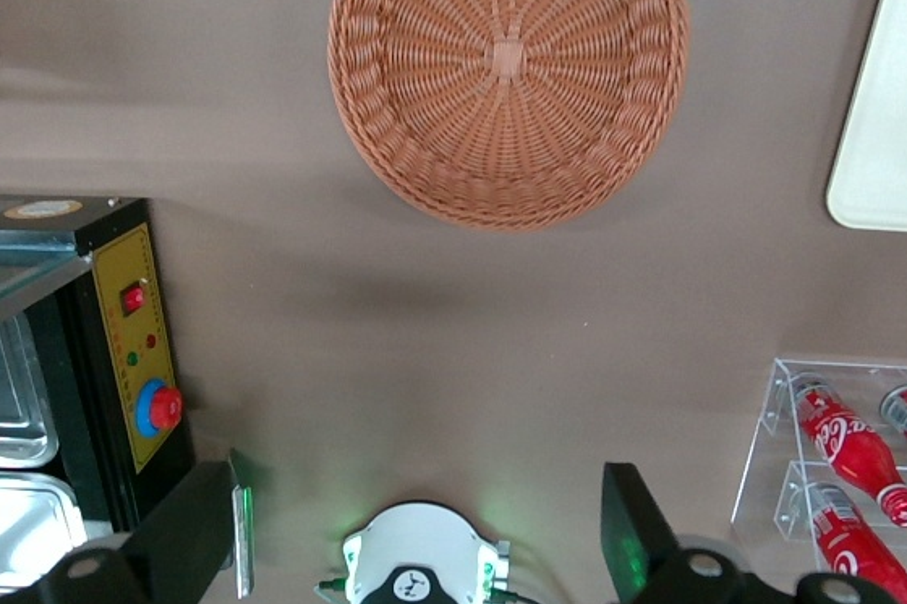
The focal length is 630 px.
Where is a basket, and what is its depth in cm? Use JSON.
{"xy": [509, 23], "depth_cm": 54.1}
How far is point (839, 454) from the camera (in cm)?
56.5
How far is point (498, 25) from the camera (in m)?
0.541
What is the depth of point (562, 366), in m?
0.675
